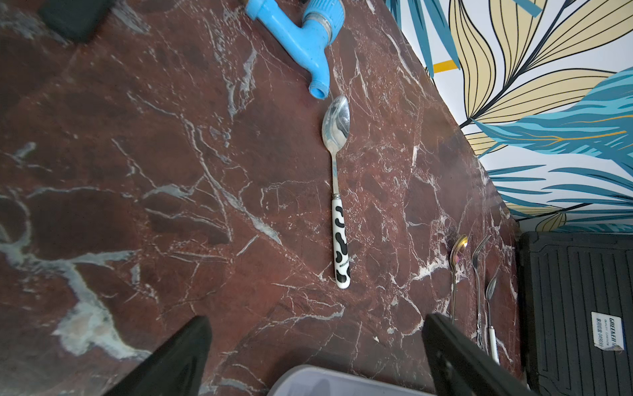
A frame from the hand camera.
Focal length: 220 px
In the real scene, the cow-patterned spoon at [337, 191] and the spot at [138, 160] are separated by 6.5 inches, point to point.
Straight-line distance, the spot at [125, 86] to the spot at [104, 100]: 0.6 inches.
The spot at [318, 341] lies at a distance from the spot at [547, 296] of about 26.2 inches.
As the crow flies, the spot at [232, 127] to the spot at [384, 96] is 8.8 inches.
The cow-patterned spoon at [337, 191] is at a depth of 9.2 inches.
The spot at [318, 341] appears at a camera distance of 8.2 inches.
